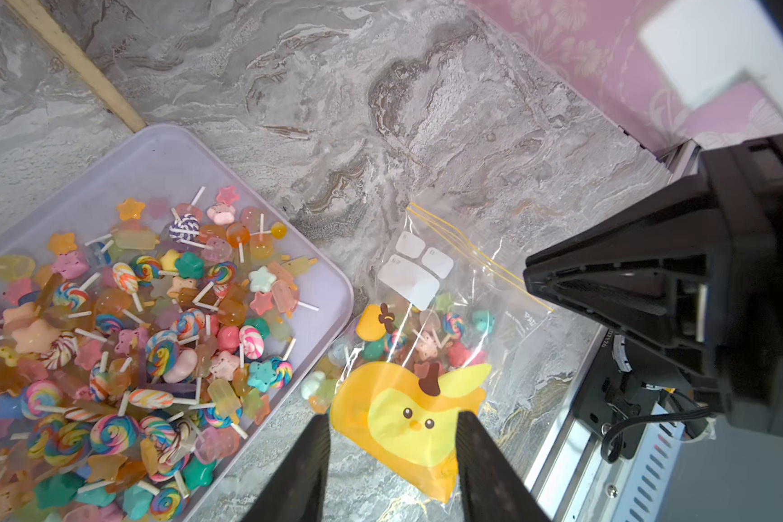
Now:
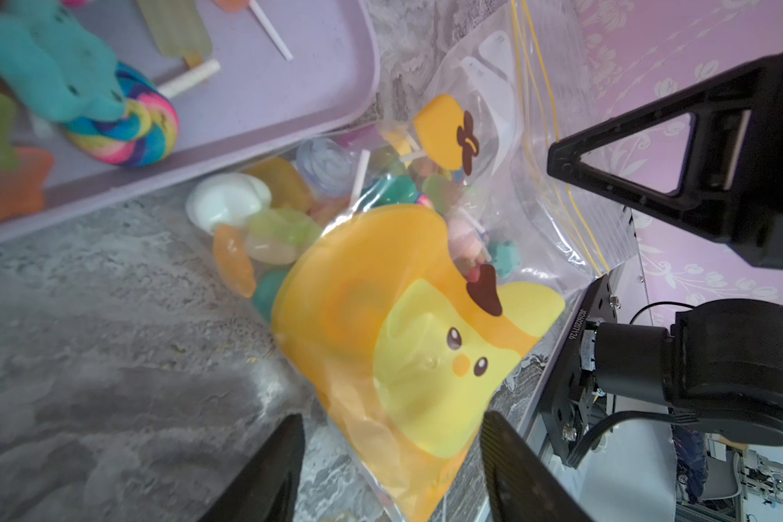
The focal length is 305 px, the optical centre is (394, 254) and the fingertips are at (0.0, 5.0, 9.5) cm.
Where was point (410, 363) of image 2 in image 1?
[387, 429]
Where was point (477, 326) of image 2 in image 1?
[422, 404]
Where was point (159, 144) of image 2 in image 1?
[288, 376]
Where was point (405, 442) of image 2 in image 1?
[405, 461]
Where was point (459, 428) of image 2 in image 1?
[432, 451]
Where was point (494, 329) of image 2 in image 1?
[434, 403]
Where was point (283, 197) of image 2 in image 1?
[330, 373]
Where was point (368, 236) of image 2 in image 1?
[352, 384]
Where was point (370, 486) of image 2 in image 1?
[408, 482]
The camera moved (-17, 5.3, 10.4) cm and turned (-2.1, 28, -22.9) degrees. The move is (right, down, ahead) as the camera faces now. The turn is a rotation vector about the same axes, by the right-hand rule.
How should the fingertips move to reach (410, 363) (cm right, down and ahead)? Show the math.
Match in image 1: (387, 429)
Lens distortion: small
With the camera's turn undone = (387, 429) rotated by (2.1, -28, 22.9) degrees = (144, 397)
Disparity in x = 144 - 410 = -266 px
Pixels from centre = 144 - 394 = -250 px
Depth = (focal length · move right - pixels from centre · move ahead) / disparity = (305 · (-17) - (-250) · 10.4) / (-266) = (-5185 - (-2600)) / (-266) = -2585 / (-266) = 9.7 cm
Right of the camera ≈ 0.5 cm
Down from the camera ≈ 3.3 cm
From the fingertips = (right, down, depth) - fingertips = (0.5, 3.3, 9.7) - (0.0, 5.0, 9.5) = (0.5, -1.7, 0.2) cm
Between the fingers? maybe
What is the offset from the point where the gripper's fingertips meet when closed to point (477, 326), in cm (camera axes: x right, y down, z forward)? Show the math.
Match in image 1: (422, 404)
Lens distortion: small
With the camera's turn undone = (422, 404) rotated by (2.1, -28, 22.9) degrees = (202, 376)
Disparity in x = 202 - 477 = -275 px
Pixels from centre = 202 - 394 = -192 px
Depth = (focal length · move right - pixels from centre · move ahead) / disparity = (305 · (-17) - (-192) · 10.4) / (-275) = (-5185 - (-1996.8)) / (-275) = -3188.2 / (-275) = 11.6 cm
Right of the camera = (x - centre x) · depth / focal length = (477 - 394) · 11.6 / 305 = 3.2 cm
Down from the camera = (y - centre y) · depth / focal length = (326 - 254) · 11.6 / 305 = 2.7 cm
From the fingertips = (right, down, depth) - fingertips = (3.2, 2.7, 11.6) - (0.0, 5.0, 9.5) = (3.2, -2.3, 2.1) cm
Between the fingers? no
